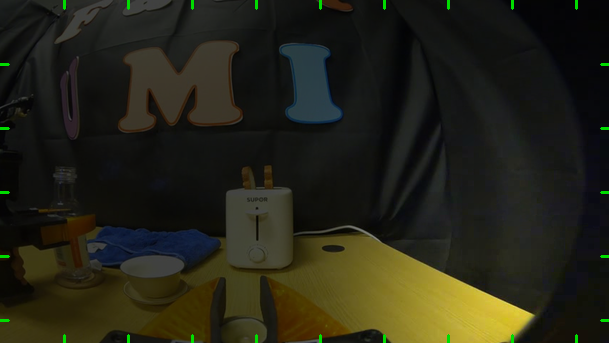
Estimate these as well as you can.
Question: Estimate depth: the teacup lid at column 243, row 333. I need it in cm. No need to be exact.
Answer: 9 cm

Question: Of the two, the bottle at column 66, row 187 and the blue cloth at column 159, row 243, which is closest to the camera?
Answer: the bottle

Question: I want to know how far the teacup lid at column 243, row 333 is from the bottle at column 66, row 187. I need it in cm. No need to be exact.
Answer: 35 cm

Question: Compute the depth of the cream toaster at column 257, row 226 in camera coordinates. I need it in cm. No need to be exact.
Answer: 39 cm

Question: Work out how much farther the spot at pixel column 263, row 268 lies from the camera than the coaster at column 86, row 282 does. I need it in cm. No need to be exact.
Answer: 20 cm

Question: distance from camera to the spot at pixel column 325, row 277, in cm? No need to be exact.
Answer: 36 cm

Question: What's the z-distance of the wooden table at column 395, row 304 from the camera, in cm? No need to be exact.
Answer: 25 cm

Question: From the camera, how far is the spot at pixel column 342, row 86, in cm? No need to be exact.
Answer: 66 cm

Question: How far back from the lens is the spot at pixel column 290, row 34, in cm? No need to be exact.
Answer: 64 cm

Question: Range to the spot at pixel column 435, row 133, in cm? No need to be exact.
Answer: 65 cm

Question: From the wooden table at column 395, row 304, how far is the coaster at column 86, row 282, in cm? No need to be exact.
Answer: 47 cm

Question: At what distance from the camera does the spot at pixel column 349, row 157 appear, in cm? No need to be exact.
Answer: 65 cm

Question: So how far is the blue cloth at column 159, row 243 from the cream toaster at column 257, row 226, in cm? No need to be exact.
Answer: 24 cm

